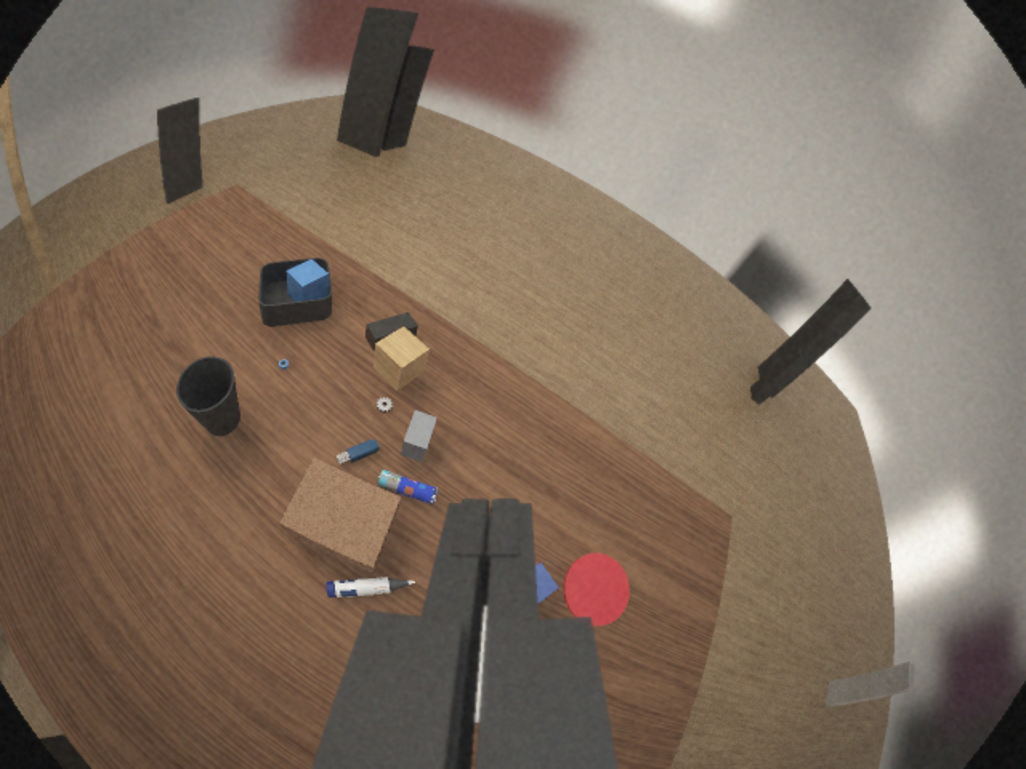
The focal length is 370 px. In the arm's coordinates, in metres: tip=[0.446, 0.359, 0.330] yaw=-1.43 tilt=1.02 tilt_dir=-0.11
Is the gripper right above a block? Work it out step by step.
Block: pixel (417, 436)
Going straight down, the gripper lands at: (407, 591)
Offset right in the image ≈ -0.011 m (measured in the arm's xy plane; from this camera angle, the point appears right of the landing spot)
Offset up in the image ≈ 0.178 m
Image right, in the arm's axes = (cos(yaw), sin(yaw)) = (cos(-1.43), sin(-1.43)) = (0.140, -0.990)
Image up, in the arm's axes = (-sin(yaw), cos(yaw)) = (0.990, 0.140)
Move = offset right · image right + offset up · image up = -0.011 · (0.140, -0.990) + 0.178 · (0.990, 0.140) = (0.175, 0.036) m
Goal = tip + move = (0.446, 0.359) + (0.175, 0.036) = (0.621, 0.395) m
Distance to move = √(0.175² + 0.036²) = 0.179 m
Lined up (within 0.02 m)? 0.179 ≥ 0.02, so no
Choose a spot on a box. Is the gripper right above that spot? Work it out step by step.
Box: pixel (340, 515)
Going straight down, the gripper lands at: (407, 591)
Offset right in the image ≈ -0.081 m
Offset up in the image ≈ 0.064 m
Image right, in the arm's axes = (cos(yaw), sin(yaw)) = (cos(-1.43), sin(-1.43)) = (0.140, -0.990)
Image up, in the arm's axes = (-sin(yaw), cos(yaw)) = (0.990, 0.140)
Move = offset right · image right + offset up · image up = -0.081 · (0.140, -0.990) + 0.064 · (0.990, 0.140) = (0.052, 0.089) m
Goal = tip + move = (0.446, 0.359) + (0.052, 0.089) = (0.498, 0.448) m
Distance to move = √(0.052² + 0.089²) = 0.103 m
Lined up (within 0.02 m)? 0.103 ≥ 0.02, so no
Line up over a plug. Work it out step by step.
Plug: pixel (358, 452)
Going straight down, the gripper lands at: (407, 591)
Offset right in the image ≈ -0.078 m
Offset up in the image ≈ 0.153 m
Image right, in the arm's axes = (cos(yaw), sin(yaw)) = (cos(-1.43), sin(-1.43)) = (0.140, -0.990)
Image up, in the arm's axes = (-sin(yaw), cos(yaw)) = (0.990, 0.140)
Move = offset right · image right + offset up · image up = -0.078 · (0.140, -0.990) + 0.153 · (0.990, 0.140) = (0.141, 0.099) m
Goal = tip + move = (0.446, 0.359) + (0.141, 0.099) = (0.587, 0.458) m
Distance to move = √(0.141² + 0.099²) = 0.172 m
Already lined up (within 0.02 m)? 0.172 ≥ 0.02, so no
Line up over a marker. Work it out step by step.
Marker: pixel (364, 587)
Going straight down, the gripper lands at: (407, 591)
Offset right in the image ≈ -0.048 m
Offset up in the image ≈ -0.003 m
Image right, in the arm's axes = (cos(yaw), sin(yaw)) = (cos(-1.43), sin(-1.43)) = (0.140, -0.990)
Image up, in the arm's axes = (-sin(yaw), cos(yaw)) = (0.990, 0.140)
Move = offset right · image right + offset up · image up = -0.048 · (0.140, -0.990) + (-0.003) · (0.990, 0.140) = (-0.010, 0.047) m
Goal = tip + move = (0.446, 0.359) + (-0.010, 0.047) = (0.436, 0.406) m
Distance to move = √((-0.010)² + 0.047²) = 0.048 m
Already lined up (within 0.02 m)? 0.048 ≥ 0.02, so no
